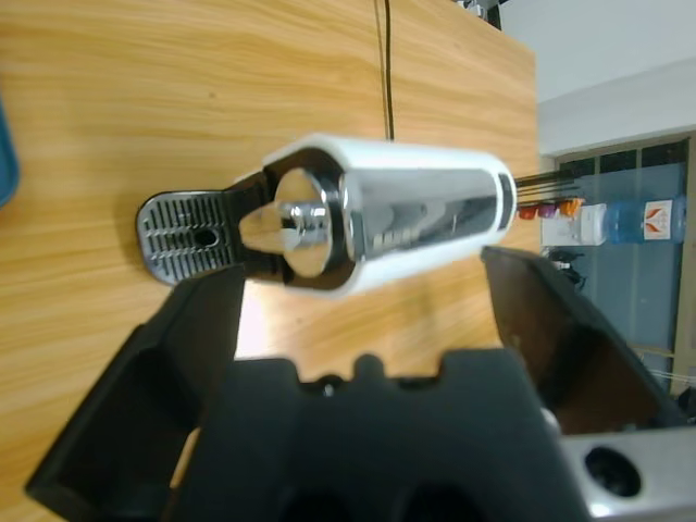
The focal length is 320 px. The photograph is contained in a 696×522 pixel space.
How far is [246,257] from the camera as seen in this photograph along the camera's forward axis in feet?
0.998

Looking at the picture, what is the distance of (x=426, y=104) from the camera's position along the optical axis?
0.544 m

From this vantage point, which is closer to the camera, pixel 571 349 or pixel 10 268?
pixel 571 349

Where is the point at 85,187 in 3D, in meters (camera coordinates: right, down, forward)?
(-0.219, -0.077, 0.259)

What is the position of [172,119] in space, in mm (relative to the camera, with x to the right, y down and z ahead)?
(-169, -151, 297)

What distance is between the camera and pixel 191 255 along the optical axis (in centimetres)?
29.3

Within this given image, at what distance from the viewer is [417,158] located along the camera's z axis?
0.691 ft

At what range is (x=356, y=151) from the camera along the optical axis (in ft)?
0.597

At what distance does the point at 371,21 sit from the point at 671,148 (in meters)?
2.361

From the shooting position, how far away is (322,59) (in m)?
0.401

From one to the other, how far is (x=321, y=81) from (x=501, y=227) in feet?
0.962

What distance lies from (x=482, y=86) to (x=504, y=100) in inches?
4.11

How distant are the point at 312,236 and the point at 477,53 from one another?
2.229 feet

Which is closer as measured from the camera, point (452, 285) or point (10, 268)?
point (10, 268)

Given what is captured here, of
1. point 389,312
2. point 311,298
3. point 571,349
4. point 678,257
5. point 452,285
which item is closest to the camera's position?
point 571,349

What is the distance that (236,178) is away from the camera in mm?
341

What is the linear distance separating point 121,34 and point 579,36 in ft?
8.190

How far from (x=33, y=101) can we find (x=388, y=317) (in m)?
0.456

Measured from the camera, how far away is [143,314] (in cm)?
29.4

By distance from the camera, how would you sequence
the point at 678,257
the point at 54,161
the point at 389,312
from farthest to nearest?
the point at 678,257 → the point at 389,312 → the point at 54,161

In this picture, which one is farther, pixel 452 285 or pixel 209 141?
pixel 452 285

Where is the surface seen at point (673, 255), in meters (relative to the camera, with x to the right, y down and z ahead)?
(1.966, -0.167, 1.953)

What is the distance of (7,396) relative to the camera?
23.4cm
